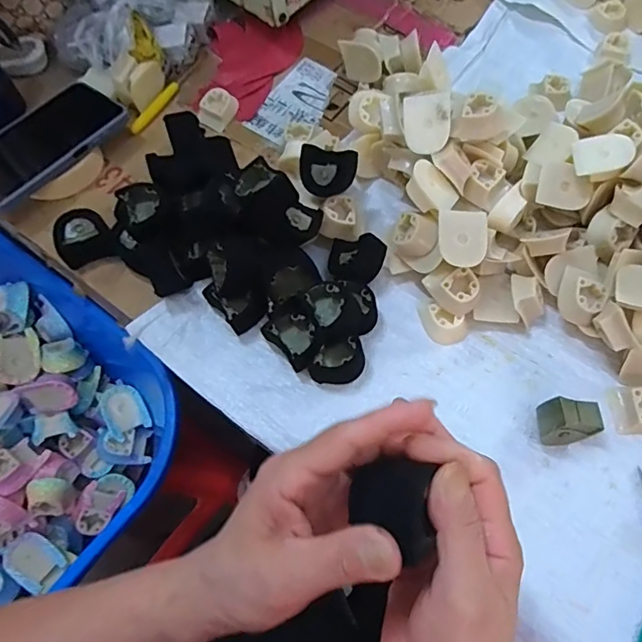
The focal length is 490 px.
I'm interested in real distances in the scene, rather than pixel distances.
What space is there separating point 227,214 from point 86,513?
0.369m

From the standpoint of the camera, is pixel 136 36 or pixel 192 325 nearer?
pixel 192 325

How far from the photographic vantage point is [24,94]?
0.617m

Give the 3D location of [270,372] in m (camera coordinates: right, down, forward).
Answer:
(-0.043, 0.047, 0.447)

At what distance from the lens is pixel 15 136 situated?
1.811ft

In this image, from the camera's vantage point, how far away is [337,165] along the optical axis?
44.9 centimetres

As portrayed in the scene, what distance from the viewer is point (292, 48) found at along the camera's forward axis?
1.999 ft

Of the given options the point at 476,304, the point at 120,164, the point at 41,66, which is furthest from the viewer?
the point at 41,66

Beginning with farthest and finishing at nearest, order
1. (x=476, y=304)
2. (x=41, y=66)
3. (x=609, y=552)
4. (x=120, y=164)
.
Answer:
(x=41, y=66)
(x=120, y=164)
(x=476, y=304)
(x=609, y=552)

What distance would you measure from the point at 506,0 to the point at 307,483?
25.84 inches

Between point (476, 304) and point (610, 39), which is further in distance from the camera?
point (610, 39)

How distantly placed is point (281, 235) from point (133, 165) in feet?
0.738

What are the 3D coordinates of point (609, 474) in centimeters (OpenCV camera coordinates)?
(24.1, 12.8, 38.0)

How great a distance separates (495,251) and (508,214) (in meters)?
0.043

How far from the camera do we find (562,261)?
426 millimetres

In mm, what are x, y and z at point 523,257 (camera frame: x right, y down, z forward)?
(187, -58, 434)

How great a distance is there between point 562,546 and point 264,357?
295 millimetres

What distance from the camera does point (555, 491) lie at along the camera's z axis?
38.0cm

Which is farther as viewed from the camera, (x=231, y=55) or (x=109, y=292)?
(x=231, y=55)

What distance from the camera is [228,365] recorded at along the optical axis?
17.80 inches

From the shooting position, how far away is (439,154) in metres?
0.432

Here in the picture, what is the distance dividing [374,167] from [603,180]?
22.3 centimetres

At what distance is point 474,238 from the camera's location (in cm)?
40.9
